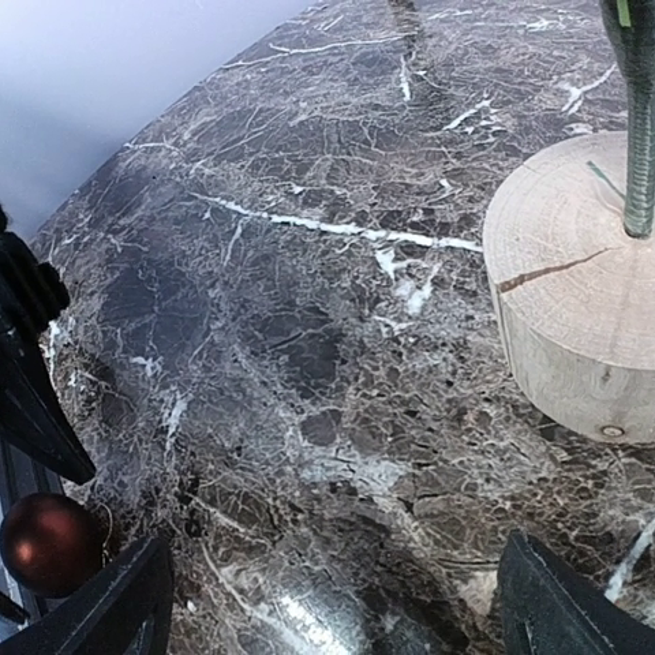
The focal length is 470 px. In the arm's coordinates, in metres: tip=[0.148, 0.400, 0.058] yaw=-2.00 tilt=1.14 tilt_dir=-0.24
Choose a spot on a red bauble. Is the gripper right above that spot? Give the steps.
Red bauble: at (51, 539)
Spot straight below the gripper: (398, 586)
Error right in the picture ≈ -0.134 m
Error up in the picture ≈ 0.010 m
Picture right, in the arm's axes = (cos(yaw), sin(yaw)) = (cos(-2.00), sin(-2.00)) = (-0.416, -0.909)
Picture up, in the arm's axes = (-sin(yaw), cos(yaw)) = (0.909, -0.416)
Move = error right × picture right + error up × picture up = -0.134 × (-0.416, -0.909) + 0.010 × (0.909, -0.416) = (0.065, 0.118) m
Target = tip + move = (0.148, 0.400) + (0.065, 0.118) = (0.213, 0.518) m
Distance to move = √(0.065² + 0.118²) = 0.135 m
Lined up (within 0.02 m)? 0.135 ≥ 0.02, so no
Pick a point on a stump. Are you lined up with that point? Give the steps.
Stump: at (629, 335)
Spot straight below the gripper: (398, 586)
Error right in the picture ≈ 0.077 m
Error up in the picture ≈ 0.042 m
Picture right, in the arm's axes = (cos(yaw), sin(yaw)) = (cos(-2.00), sin(-2.00)) = (-0.416, -0.909)
Picture up, in the arm's axes = (-sin(yaw), cos(yaw)) = (0.909, -0.416)
Move = error right × picture right + error up × picture up = 0.077 × (-0.416, -0.909) + 0.042 × (0.909, -0.416) = (0.006, -0.087) m
Target = tip + move = (0.148, 0.400) + (0.006, -0.087) = (0.154, 0.313) m
Distance to move = √(0.006² + (-0.087)²) = 0.087 m
Lined up (within 0.02 m)? 0.087 ≥ 0.02, so no
